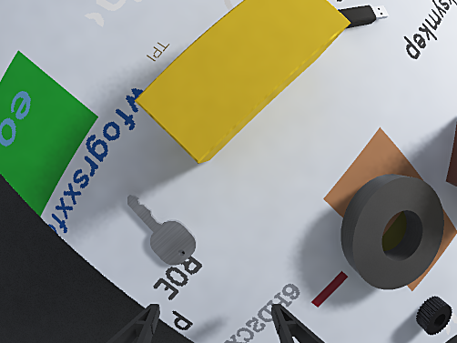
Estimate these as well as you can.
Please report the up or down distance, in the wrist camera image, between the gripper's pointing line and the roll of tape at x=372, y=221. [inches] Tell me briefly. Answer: 2.0in up in the wrist view.
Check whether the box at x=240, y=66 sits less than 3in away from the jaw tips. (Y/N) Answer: N.
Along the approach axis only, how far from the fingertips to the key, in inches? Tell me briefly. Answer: About 0.9in along the axis.
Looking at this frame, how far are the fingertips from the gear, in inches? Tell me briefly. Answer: roughly 6.5in
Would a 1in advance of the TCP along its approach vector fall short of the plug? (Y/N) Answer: N.
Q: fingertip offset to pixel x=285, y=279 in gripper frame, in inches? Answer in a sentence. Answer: Move 1.7in to the right, 0.3in up and 0.8in forward.
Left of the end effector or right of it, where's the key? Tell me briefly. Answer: Left, that's it.
